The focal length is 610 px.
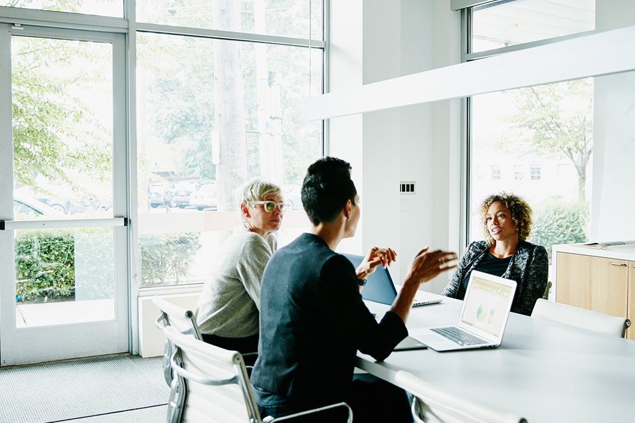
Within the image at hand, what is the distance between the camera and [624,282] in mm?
3914

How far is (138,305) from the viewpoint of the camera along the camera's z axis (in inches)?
184

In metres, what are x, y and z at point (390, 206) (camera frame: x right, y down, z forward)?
(0.65, -0.04, 5.43)

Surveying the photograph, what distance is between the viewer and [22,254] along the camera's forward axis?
4.46m

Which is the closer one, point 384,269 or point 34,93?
point 384,269

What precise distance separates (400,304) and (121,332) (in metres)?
3.33

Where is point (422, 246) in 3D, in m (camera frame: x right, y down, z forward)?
(1.01, 0.33, 5.91)

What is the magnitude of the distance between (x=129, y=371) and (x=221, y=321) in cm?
200

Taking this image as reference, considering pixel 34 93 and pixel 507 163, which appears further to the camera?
pixel 507 163

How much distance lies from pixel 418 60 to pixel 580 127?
66.7 inches

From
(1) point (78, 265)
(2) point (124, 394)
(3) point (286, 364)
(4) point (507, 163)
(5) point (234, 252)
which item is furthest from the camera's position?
(4) point (507, 163)

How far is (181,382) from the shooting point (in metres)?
2.19

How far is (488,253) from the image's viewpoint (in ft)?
11.5

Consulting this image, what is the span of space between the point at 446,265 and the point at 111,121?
10.7 feet

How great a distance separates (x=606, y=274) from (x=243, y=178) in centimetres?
284

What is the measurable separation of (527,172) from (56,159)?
381 centimetres

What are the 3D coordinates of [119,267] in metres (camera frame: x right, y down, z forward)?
(-1.54, 0.44, 4.75)

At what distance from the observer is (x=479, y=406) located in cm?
139

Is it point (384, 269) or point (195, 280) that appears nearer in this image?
point (384, 269)

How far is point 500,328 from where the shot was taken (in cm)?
234

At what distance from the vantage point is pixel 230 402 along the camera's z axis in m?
1.92

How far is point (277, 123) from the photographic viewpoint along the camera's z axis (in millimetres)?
5303

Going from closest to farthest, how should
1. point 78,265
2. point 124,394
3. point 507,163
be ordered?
point 124,394 < point 78,265 < point 507,163
